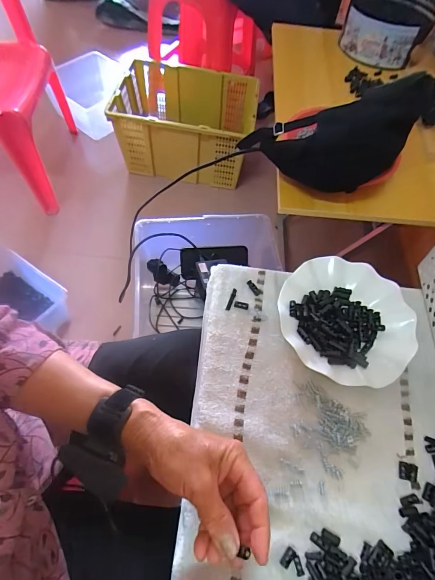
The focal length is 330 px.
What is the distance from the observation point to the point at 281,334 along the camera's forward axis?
17.06 inches

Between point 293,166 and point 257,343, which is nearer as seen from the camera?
point 257,343

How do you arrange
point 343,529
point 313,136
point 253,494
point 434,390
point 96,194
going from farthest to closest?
point 96,194 → point 313,136 → point 434,390 → point 343,529 → point 253,494

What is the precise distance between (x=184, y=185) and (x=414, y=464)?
3.750 feet

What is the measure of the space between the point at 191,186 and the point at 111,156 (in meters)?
0.395

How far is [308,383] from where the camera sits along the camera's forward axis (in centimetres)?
40.2

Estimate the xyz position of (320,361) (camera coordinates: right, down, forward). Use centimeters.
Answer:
(13.0, 9.1, 40.3)

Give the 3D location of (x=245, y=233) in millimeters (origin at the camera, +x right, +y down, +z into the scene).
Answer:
(66, -132, 780)

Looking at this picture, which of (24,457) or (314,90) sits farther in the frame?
(314,90)

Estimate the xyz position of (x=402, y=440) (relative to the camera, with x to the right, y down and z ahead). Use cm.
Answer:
(22.1, 18.0, 37.6)

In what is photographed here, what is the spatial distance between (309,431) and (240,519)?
127 millimetres

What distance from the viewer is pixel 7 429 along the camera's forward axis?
0.315 meters

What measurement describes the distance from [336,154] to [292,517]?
0.469 m

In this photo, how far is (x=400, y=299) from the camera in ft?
1.492

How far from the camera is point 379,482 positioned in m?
0.352

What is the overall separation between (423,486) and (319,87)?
1.112 m

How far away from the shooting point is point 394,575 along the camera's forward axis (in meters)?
0.303

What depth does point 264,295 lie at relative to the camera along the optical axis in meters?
0.467

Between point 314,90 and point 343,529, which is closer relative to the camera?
point 343,529

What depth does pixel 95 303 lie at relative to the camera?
1143mm

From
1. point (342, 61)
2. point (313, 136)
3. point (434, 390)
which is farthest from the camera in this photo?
point (342, 61)

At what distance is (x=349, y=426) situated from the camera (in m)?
0.373

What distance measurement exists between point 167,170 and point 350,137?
3.052 ft
